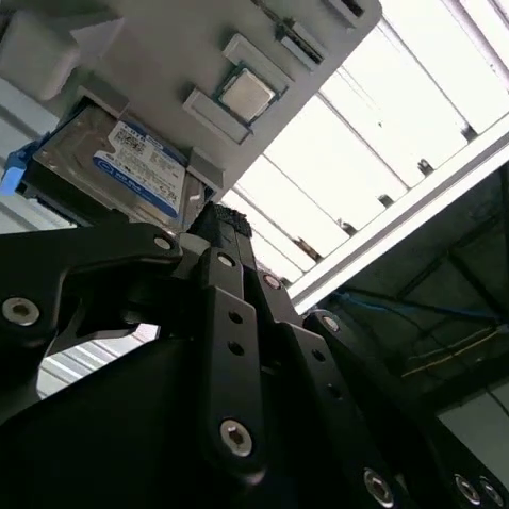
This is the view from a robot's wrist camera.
From the viewpoint of this photo, the holder is 30.7 centimetres away.
Measured across, the chip comes to 3.3 centimetres.
The depth of the chip is 31.1 centimetres.
The camera is separated from the disk by 26.6 centimetres.
